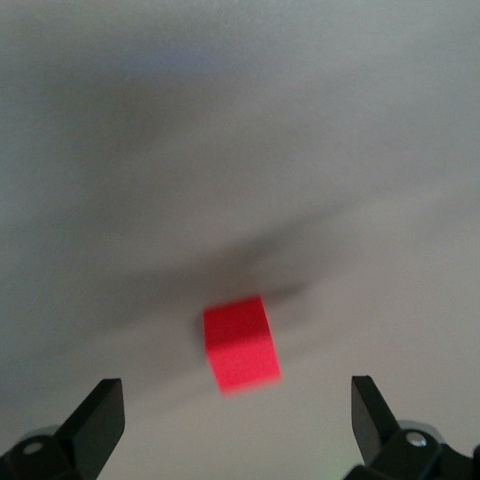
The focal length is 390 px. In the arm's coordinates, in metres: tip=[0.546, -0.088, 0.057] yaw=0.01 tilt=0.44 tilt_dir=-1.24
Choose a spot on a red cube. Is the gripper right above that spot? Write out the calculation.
Red cube: pixel (238, 343)
Where the gripper would land: (225, 288)
Offset right in the picture ~ 0.004 m
Offset up in the picture ~ -0.015 m
Picture right, in the arm's axes = (cos(yaw), sin(yaw)) = (cos(0.01), sin(0.01)) = (1.000, 0.010)
Picture up, in the arm's axes = (-sin(yaw), cos(yaw)) = (-0.010, 1.000)
Move = offset right * picture right + offset up * picture up = 0.004 * (1.000, 0.010) + (-0.015) * (-0.010, 1.000) = (0.004, -0.015) m
Target = tip + move = (0.546, -0.088) + (0.004, -0.015) = (0.550, -0.103) m
Length of the move = sqrt(0.004**2 + (-0.015)**2) = 0.016 m
Lined up (within 0.02 m)? 0.016 < 0.02, so yes
